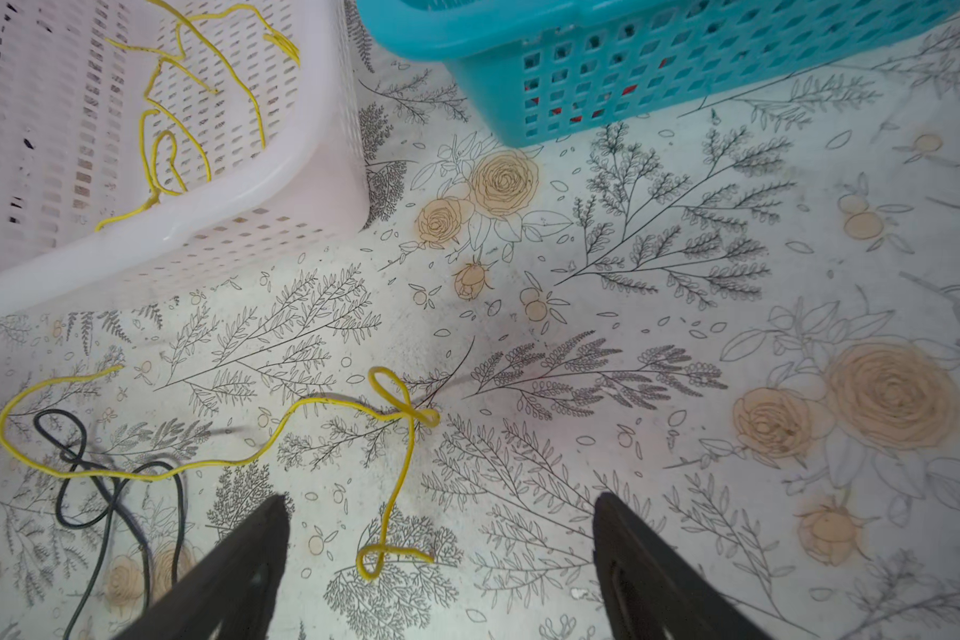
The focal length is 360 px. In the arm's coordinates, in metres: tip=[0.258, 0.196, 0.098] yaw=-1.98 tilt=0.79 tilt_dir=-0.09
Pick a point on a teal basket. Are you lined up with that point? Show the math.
Teal basket: at (560, 68)
Spot straight below the gripper: (490, 471)
Offset right in the picture ≈ 0.043 m
Offset up in the picture ≈ 0.140 m
Picture right, in the arm's axes = (cos(yaw), sin(yaw)) = (cos(-1.98), sin(-1.98)) = (-0.398, -0.917)
Picture up, in the arm's axes = (-sin(yaw), cos(yaw)) = (0.917, -0.398)
Move = offset right * picture right + offset up * picture up = 0.043 * (-0.398, -0.917) + 0.140 * (0.917, -0.398) = (0.111, -0.095) m
Target = tip + move = (0.258, 0.196) + (0.111, -0.095) = (0.369, 0.101) m
Distance to move = sqrt(0.111^2 + (-0.095)^2) = 0.146 m
Lined up (within 0.02 m)? 0.146 >= 0.02, so no
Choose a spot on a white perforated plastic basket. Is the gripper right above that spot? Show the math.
White perforated plastic basket: at (40, 105)
Spot straight below the gripper: (490, 471)
Offset right in the picture ≈ -0.287 m
Offset up in the picture ≈ 0.216 m
Picture right, in the arm's axes = (cos(yaw), sin(yaw)) = (cos(-1.98), sin(-1.98)) = (-0.398, -0.917)
Picture up, in the arm's axes = (-sin(yaw), cos(yaw)) = (0.917, -0.398)
Move = offset right * picture right + offset up * picture up = -0.287 * (-0.398, -0.917) + 0.216 * (0.917, -0.398) = (0.312, 0.177) m
Target = tip + move = (0.258, 0.196) + (0.312, 0.177) = (0.570, 0.373) m
Distance to move = sqrt(0.312^2 + 0.177^2) = 0.359 m
Lined up (within 0.02 m)? 0.359 >= 0.02, so no
